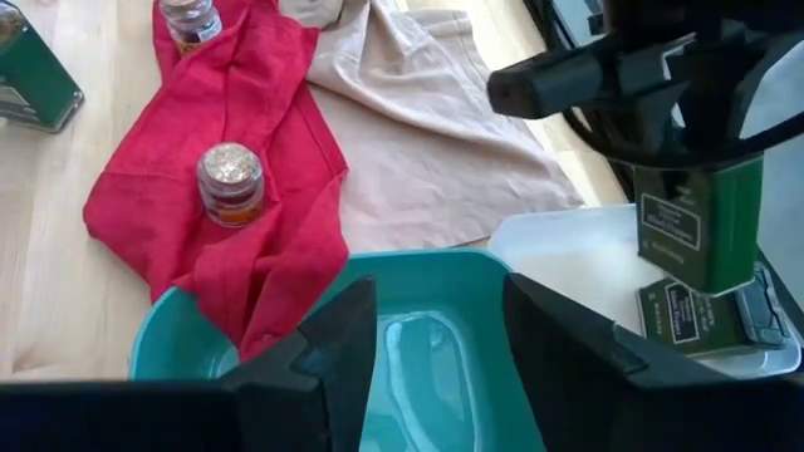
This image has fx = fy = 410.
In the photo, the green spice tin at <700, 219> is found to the right of the gripper.
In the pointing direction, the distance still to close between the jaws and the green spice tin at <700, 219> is 4.3 in.
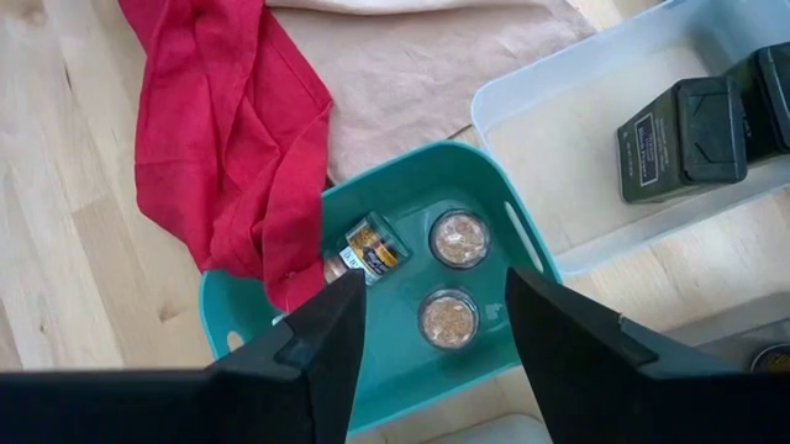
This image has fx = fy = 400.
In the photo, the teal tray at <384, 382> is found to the left of the gripper.
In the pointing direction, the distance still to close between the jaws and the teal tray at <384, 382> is 5.6 in.
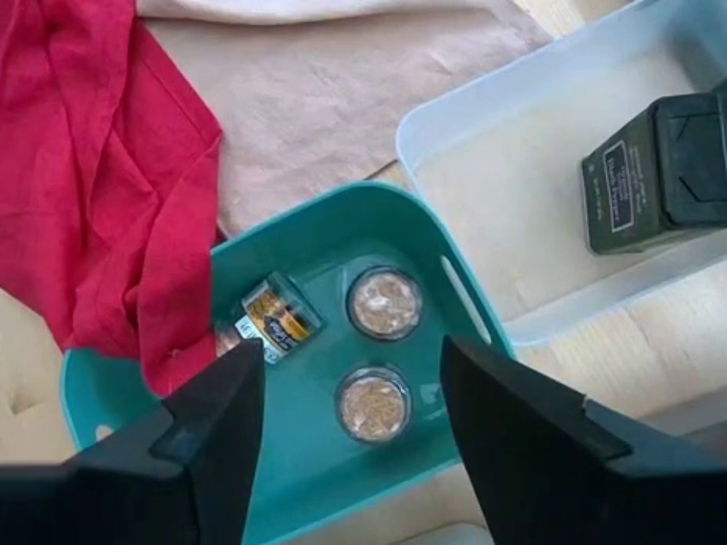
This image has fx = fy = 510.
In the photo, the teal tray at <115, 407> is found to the left of the gripper.
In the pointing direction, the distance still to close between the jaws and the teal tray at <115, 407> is 5.6 in.
